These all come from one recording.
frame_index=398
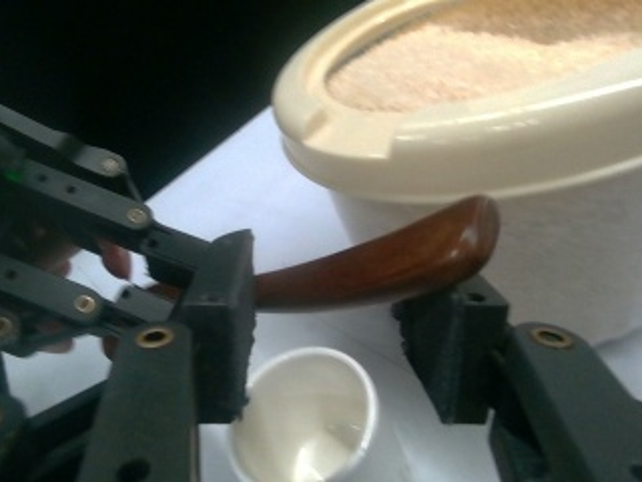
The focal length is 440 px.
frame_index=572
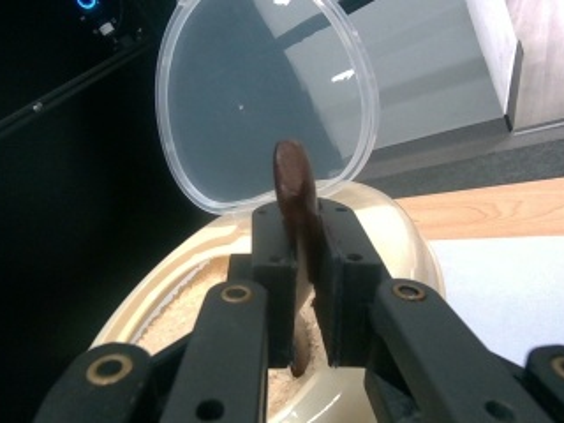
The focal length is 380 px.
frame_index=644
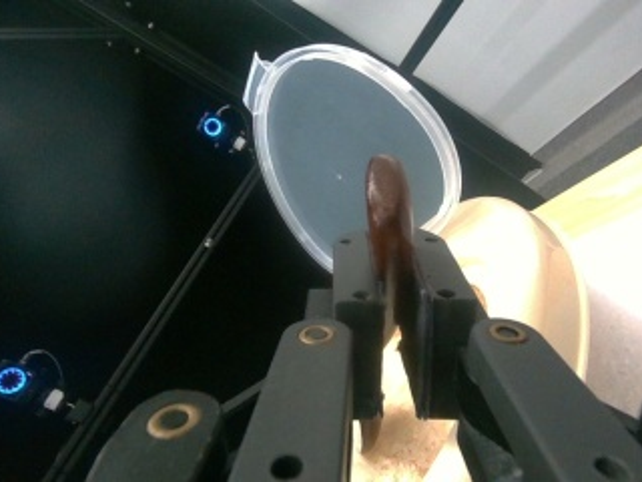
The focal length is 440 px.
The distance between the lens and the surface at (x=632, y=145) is 137cm.
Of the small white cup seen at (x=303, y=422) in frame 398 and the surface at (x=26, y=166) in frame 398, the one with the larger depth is the small white cup seen at (x=303, y=422) in frame 398.
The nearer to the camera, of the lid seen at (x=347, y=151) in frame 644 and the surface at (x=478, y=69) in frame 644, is the lid seen at (x=347, y=151) in frame 644.
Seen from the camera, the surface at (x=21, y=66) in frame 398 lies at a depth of 89cm.
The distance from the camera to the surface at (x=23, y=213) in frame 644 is 111cm.
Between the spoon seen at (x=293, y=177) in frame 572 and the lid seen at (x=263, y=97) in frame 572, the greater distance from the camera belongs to the lid.
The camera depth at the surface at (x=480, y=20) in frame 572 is 138cm.
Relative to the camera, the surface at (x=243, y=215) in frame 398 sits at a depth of 43cm.
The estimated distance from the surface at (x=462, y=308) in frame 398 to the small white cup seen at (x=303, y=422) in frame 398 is 16cm.
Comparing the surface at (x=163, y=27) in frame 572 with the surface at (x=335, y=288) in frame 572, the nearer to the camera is the surface at (x=335, y=288) in frame 572.
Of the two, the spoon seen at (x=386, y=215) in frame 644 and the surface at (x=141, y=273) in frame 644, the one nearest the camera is the spoon seen at (x=386, y=215) in frame 644.
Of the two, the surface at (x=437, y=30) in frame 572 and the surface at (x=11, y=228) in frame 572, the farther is the surface at (x=437, y=30) in frame 572.
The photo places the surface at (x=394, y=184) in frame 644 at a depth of 9cm.
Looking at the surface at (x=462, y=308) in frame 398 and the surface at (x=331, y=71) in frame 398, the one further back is the surface at (x=331, y=71) in frame 398.
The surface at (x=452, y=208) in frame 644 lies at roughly 20cm from the camera.
